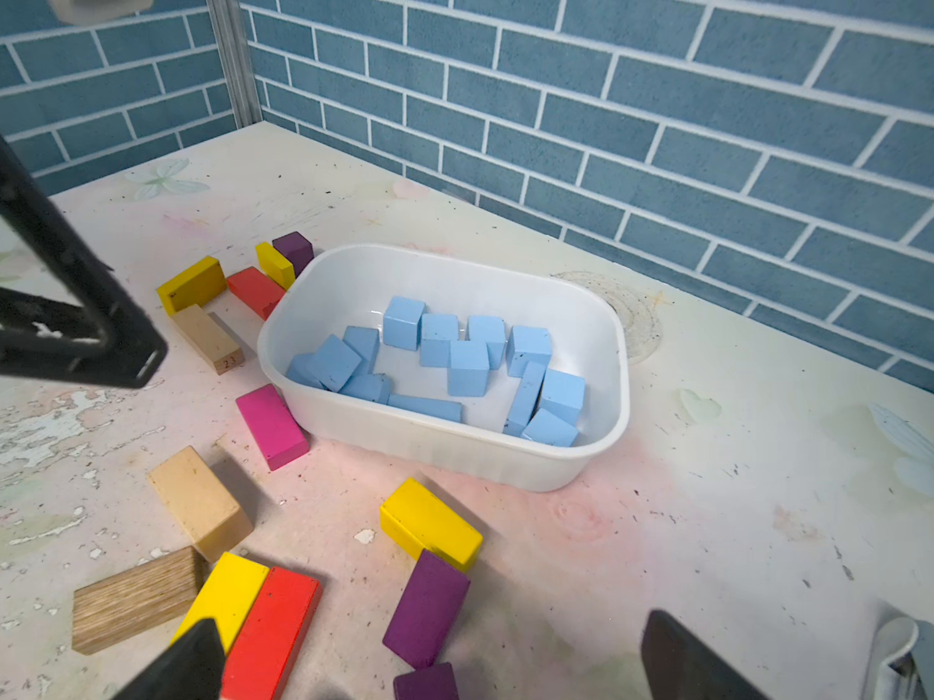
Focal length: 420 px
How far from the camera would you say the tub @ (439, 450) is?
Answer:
Roughly 11.0 inches.
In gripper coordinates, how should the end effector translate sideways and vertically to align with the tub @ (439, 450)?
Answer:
Right 0.4 inches, down 2.7 inches.
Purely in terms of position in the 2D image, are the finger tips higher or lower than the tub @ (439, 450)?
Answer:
Lower.
